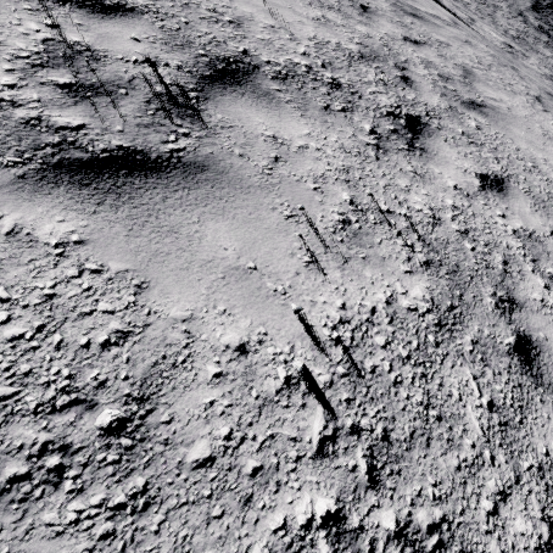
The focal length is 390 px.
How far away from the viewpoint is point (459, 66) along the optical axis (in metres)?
7.43

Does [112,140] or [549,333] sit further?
[549,333]

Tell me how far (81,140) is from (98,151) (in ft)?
0.38

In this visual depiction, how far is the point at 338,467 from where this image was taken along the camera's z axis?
5.39 ft

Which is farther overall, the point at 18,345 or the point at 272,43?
the point at 272,43

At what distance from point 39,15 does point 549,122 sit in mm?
8183

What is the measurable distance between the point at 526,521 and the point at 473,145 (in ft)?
13.6

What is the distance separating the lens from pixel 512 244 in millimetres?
3645

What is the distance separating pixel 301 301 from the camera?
211 cm

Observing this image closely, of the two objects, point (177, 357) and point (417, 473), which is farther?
point (417, 473)

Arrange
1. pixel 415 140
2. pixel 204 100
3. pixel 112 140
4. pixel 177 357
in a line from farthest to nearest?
pixel 415 140 → pixel 204 100 → pixel 112 140 → pixel 177 357

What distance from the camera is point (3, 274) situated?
148cm

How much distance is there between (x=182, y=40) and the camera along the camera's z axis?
334 cm

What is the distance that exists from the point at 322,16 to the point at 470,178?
10.8 ft

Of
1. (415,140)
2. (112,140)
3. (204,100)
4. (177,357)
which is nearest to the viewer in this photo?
(177,357)

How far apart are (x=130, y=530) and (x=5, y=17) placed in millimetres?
3158

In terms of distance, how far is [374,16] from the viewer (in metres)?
7.11

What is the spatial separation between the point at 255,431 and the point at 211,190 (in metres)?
1.42

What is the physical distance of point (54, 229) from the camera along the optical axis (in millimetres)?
1708

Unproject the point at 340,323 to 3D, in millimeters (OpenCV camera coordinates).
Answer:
(335, 255, 2141)

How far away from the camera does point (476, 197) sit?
13.0ft

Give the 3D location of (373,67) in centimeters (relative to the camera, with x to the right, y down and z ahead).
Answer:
(120, -265, 514)

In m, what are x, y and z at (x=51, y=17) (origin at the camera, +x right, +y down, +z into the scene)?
(-1.63, -1.87, 2.71)
